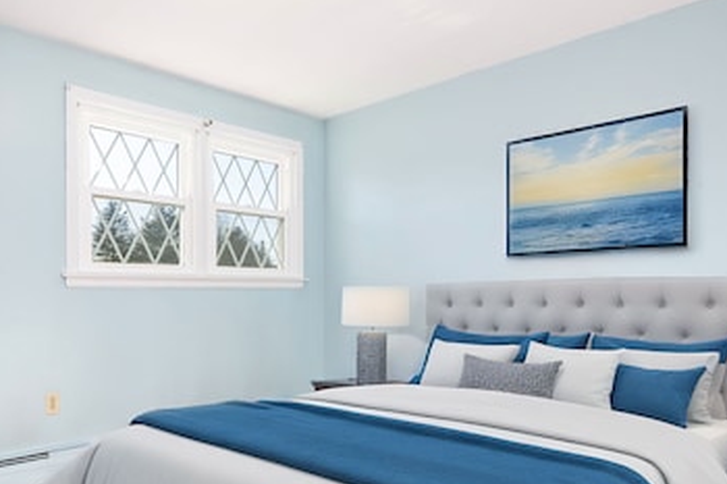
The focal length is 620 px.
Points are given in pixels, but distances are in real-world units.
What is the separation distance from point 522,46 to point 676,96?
2.70 ft

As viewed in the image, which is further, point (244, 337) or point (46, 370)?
point (244, 337)

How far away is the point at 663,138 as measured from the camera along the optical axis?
3378 millimetres

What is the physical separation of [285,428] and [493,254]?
7.07 ft

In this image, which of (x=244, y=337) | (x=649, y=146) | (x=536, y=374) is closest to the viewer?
(x=536, y=374)

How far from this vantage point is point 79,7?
2915 mm

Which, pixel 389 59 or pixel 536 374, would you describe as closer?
pixel 536 374

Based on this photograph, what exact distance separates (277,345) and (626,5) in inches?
111

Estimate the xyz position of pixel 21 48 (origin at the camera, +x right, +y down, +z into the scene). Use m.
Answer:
(-1.80, -1.02, 3.11)

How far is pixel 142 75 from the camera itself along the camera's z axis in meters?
3.67

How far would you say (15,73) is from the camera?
3.08 m

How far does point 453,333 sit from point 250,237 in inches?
63.2

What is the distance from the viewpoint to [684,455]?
2.13 meters

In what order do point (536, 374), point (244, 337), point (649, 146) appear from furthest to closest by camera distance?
point (244, 337), point (649, 146), point (536, 374)

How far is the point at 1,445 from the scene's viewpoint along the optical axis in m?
2.84

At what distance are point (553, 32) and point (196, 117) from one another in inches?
82.5

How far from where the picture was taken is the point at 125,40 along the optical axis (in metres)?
3.30

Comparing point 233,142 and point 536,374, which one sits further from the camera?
point 233,142

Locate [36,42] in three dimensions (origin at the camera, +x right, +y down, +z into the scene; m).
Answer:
(-1.75, -1.06, 3.18)

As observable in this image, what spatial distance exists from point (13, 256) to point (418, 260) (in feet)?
8.22

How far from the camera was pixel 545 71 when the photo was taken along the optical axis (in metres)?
3.81

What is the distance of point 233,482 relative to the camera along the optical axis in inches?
66.3

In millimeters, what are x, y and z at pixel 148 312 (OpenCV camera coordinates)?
(-1316, 430, 3601)
